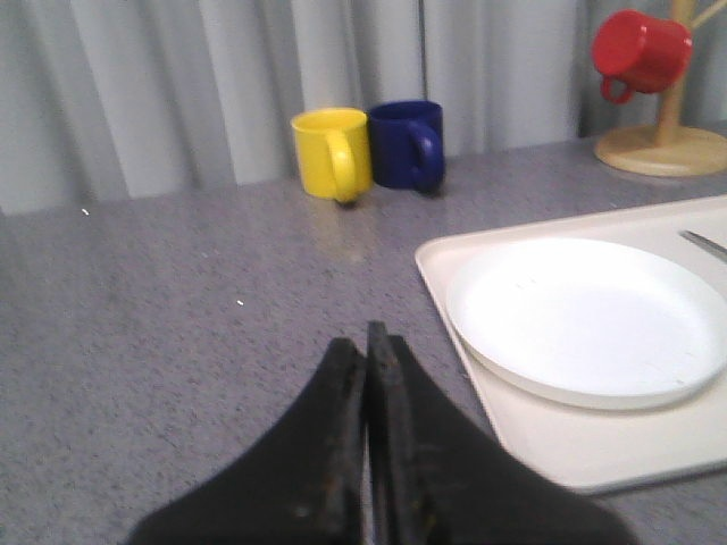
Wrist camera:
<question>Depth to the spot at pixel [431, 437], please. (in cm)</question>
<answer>~7.8cm.</answer>
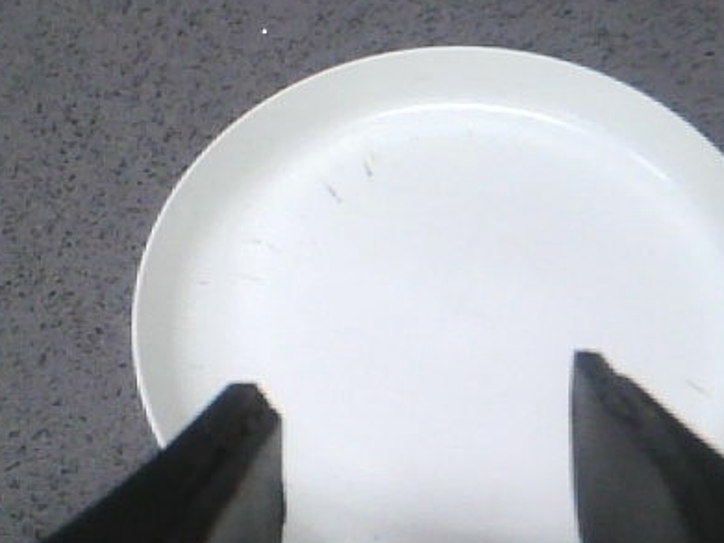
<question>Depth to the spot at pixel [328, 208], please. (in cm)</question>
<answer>~29.7cm.</answer>
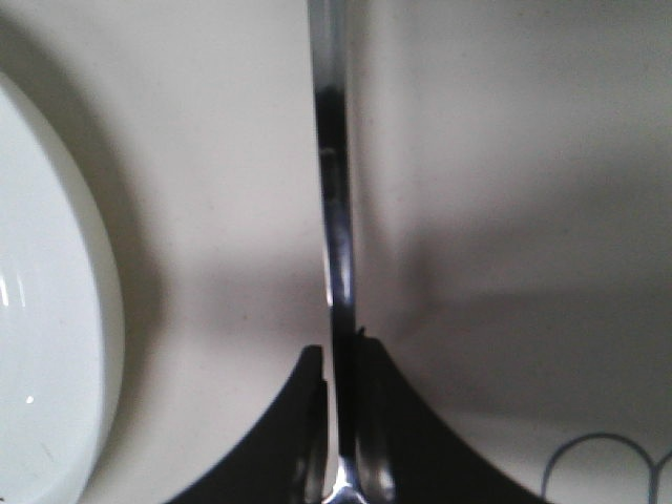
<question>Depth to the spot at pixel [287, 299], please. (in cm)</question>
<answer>~13.4cm.</answer>
